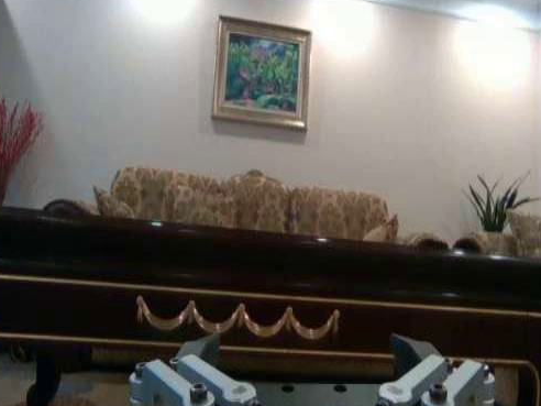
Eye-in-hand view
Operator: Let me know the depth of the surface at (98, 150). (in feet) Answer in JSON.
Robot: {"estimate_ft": 9}
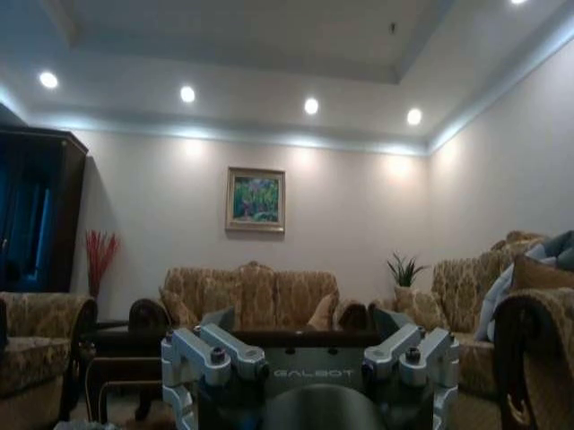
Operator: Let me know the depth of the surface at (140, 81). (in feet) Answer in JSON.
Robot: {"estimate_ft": 11}
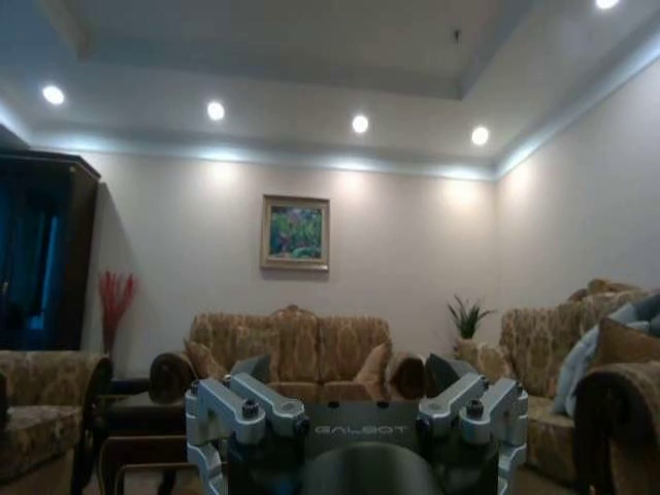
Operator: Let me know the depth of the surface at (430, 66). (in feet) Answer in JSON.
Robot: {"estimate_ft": 10}
